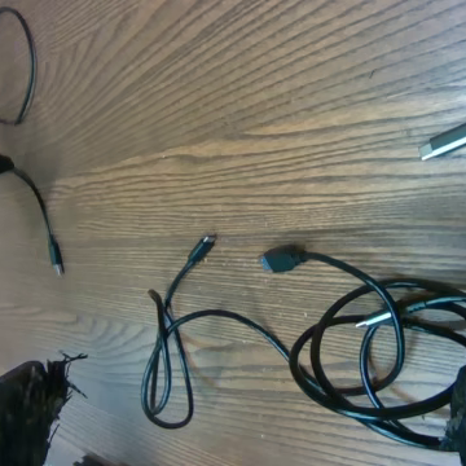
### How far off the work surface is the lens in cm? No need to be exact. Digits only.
24

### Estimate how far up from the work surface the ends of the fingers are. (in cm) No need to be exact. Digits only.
17

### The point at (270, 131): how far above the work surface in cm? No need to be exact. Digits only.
0

